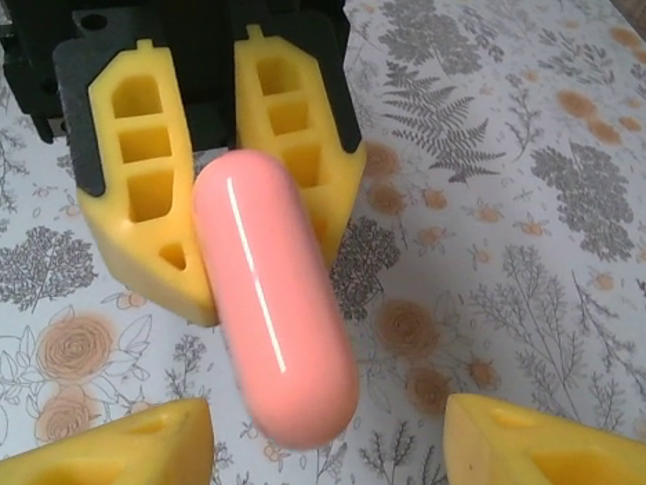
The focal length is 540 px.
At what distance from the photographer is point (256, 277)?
9.9 cm

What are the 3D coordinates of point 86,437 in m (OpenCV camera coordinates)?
(-0.034, 0.028, 0.078)

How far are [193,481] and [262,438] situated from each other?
217 millimetres

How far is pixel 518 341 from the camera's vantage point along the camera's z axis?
1.156 ft

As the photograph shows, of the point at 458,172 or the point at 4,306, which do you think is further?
the point at 458,172

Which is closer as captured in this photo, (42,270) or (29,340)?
(29,340)

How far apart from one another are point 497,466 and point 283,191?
0.061 metres

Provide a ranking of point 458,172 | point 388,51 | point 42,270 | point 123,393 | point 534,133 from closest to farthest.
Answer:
1. point 123,393
2. point 42,270
3. point 458,172
4. point 534,133
5. point 388,51

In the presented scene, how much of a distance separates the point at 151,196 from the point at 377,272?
259 millimetres

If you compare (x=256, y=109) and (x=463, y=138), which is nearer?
(x=256, y=109)

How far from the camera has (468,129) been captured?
1.550ft

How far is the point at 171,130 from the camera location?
120 mm

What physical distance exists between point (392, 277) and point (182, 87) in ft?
0.763

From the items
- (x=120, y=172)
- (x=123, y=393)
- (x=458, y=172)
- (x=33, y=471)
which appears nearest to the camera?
(x=33, y=471)

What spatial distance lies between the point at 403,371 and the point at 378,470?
0.197 feet

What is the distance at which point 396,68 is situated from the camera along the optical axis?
507 millimetres

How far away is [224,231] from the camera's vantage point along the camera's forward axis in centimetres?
10.3

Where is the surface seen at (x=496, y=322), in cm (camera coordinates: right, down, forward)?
(11.5, 5.3, 35.9)

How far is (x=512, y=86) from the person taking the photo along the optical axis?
20.63 inches

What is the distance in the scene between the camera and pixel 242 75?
12.9 cm

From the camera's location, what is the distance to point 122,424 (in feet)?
0.267

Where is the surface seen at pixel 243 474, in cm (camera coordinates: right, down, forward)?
(-4.0, 11.8, 27.9)

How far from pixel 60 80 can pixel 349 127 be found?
0.067m
